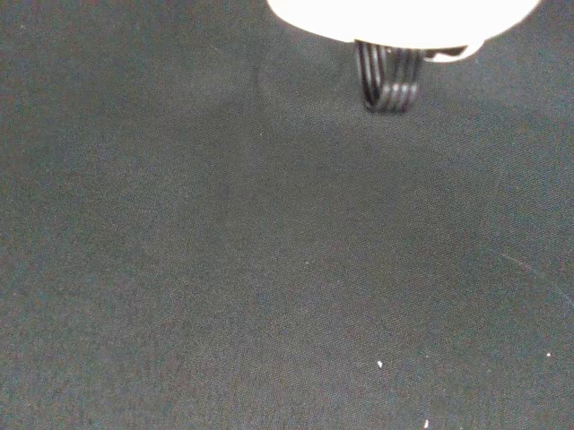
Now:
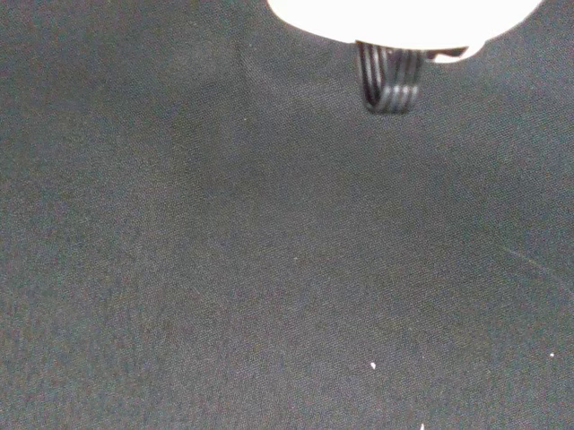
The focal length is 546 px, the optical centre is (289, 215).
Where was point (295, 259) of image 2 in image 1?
[307, 263]
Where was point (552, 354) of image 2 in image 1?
[548, 354]
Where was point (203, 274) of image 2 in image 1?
[220, 277]
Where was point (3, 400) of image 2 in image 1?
[31, 396]
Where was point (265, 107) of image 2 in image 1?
[279, 123]
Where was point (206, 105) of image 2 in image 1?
[225, 121]
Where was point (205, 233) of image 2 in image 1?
[223, 239]
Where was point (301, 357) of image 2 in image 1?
[312, 356]
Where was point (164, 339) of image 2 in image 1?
[184, 338]
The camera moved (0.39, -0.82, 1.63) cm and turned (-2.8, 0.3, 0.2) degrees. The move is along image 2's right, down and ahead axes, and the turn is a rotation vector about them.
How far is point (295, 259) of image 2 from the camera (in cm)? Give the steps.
Match in image 1: (307, 263)
Lens distortion: small
With the camera's turn undone = (307, 263) rotated by (2.8, -0.3, -0.2) degrees = (304, 236)
Parallax in y = 236 − 259 = -23 px
Pixels from centre = 236 − 215 = 21 px
Depth = (focal length × move down − pixels from centre × move ahead) / parallax = (546 × (-0.82) − 21 × 1.63) / (-23) = (-447.72 − 34.23) / (-23) = -481.95 / (-23) = 21.0 cm
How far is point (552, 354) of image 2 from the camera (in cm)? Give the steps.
Match in image 1: (548, 354)
Lens distortion: small
With the camera's turn undone = (548, 354) rotated by (2.8, -0.3, -0.2) degrees = (542, 325)
Parallax in y = 325 − 354 = -29 px
Pixels from centre = 325 − 215 = 110 px
Depth = (focal length × move down − pixels from centre × move ahead) / parallax = (546 × (-0.82) − 110 × 1.63) / (-29) = (-447.72 − 179.3) / (-29) = -627.02 / (-29) = 21.6 cm
